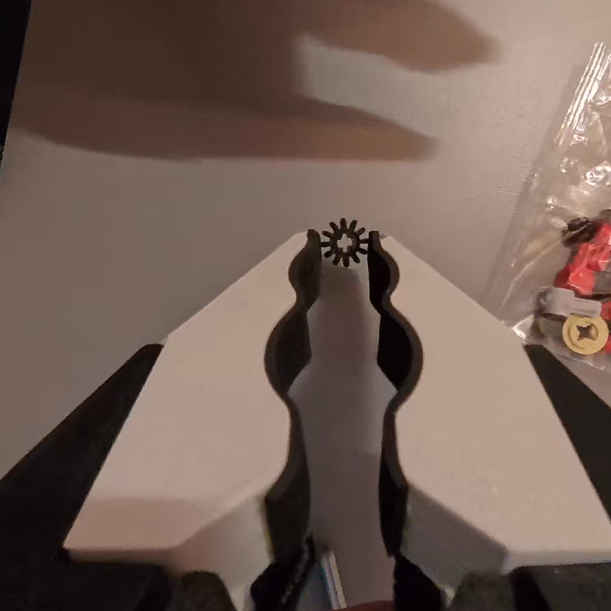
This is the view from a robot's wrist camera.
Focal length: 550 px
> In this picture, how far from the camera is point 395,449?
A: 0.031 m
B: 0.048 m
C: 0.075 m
C
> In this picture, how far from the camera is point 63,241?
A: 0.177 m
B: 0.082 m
A
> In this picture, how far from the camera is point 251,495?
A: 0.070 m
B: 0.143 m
A
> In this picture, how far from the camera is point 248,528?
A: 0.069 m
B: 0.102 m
A
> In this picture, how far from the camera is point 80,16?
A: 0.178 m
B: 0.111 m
A
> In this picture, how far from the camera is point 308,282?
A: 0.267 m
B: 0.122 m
B
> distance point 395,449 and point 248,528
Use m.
0.022 m
